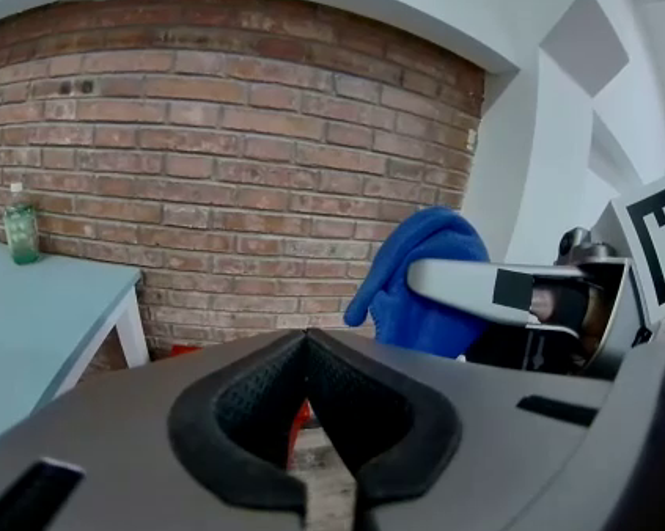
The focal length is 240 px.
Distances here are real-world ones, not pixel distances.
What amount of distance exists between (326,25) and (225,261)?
646 mm

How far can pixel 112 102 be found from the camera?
1.066ft

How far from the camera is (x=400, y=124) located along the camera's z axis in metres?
0.544

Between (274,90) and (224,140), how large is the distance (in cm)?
16.5

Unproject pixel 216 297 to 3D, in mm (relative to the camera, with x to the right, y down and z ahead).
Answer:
(-317, 98, 616)

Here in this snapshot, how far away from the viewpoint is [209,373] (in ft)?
0.233

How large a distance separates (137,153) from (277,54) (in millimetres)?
404

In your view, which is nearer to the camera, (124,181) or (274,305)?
(124,181)

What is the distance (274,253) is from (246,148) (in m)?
0.274

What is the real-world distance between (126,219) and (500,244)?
0.989 m

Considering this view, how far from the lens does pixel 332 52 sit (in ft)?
1.372

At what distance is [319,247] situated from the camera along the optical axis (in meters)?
0.632

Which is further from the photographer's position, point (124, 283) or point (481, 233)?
point (481, 233)

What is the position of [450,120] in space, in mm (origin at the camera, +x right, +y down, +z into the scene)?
(357, -405, 577)

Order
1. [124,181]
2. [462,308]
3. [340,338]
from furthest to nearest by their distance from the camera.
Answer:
[124,181] → [462,308] → [340,338]

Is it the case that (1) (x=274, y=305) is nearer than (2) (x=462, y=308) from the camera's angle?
No

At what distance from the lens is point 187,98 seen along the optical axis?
1.247 feet

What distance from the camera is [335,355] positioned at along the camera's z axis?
0.092m

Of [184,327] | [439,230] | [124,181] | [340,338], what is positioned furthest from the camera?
[184,327]

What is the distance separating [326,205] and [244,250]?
24.0cm

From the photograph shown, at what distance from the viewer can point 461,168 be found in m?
0.657

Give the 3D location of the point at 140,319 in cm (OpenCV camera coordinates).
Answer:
(-55.9, 18.7, 58.4)

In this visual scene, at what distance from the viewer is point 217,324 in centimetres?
65.6
